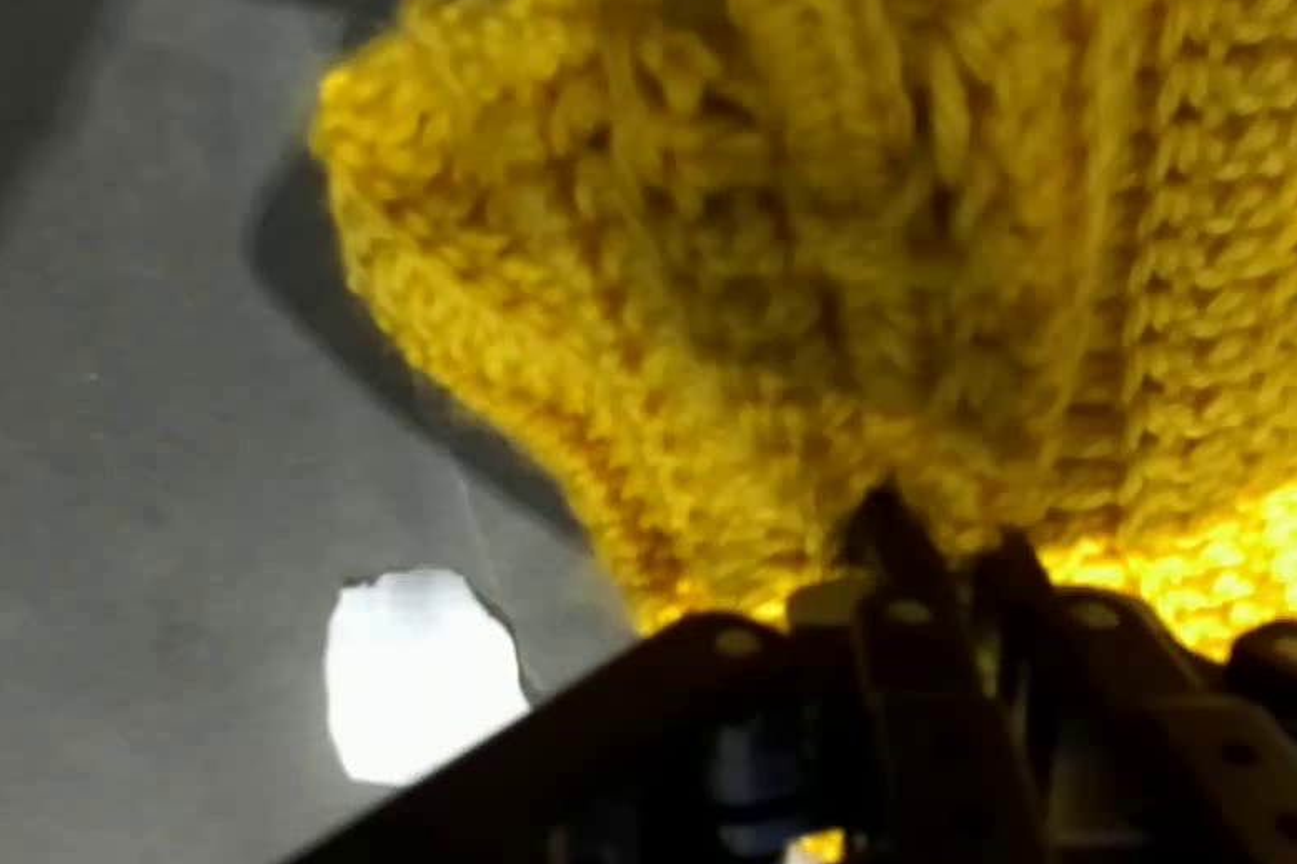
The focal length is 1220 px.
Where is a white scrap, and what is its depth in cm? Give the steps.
Pixel: (420, 678)
Edge pixels: (327, 701), (514, 639)
Span in the image = √((514 − 327)² + (701 − 639)²) = 197 px
Actual span ≈ 3.5 cm
Distance from the camera = focal length × actual span ÷ span in the image = 1220 × 3.5 ÷ 197 = 21.7 cm
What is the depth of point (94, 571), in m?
0.20
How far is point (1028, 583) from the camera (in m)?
0.14
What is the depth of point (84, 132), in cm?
16.7
